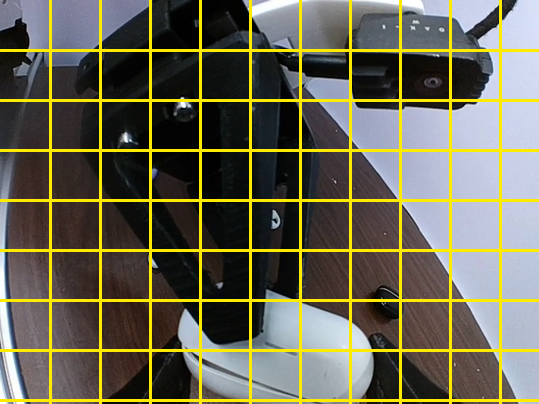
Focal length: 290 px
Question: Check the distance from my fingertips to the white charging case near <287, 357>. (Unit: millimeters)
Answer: 21 mm

